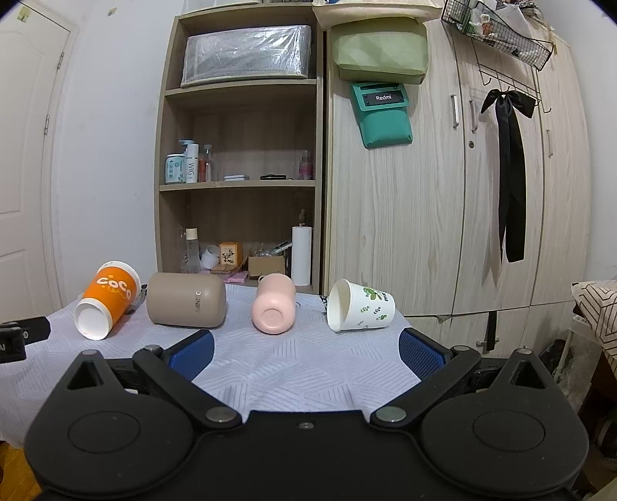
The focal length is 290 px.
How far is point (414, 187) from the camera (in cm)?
68.5
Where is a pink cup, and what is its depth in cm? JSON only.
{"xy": [273, 312], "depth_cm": 36.2}
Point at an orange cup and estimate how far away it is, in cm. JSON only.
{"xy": [110, 293], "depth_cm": 33.5}
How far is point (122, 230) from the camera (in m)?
1.103
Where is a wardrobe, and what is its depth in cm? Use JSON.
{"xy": [412, 225], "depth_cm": 70.7}
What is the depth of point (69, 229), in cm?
108.2
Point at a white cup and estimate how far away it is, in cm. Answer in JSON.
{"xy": [354, 306], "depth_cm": 35.6}
